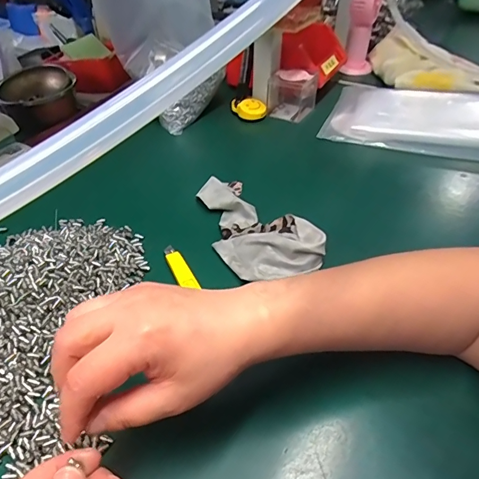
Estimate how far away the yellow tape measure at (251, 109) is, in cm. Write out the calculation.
Edges: (231, 109), (267, 109)
Actual size ≈ 5.5 cm
Apparent size = 267 − 231 = 36 px
Focal length ≈ 410 px
Distance from the camera = focal length × actual size / apparent size = 410 × 5.5 / 36 = 62.6 cm
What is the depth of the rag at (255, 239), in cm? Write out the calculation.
Edges: (195, 195), (321, 266)
Actual size ≈ 15.4 cm
Apparent size = √((321 − 195)² + (266 − 195)²) = 145 px
Distance from the camera = focal length × actual size / apparent size = 410 × 15.4 / 145 = 43.5 cm
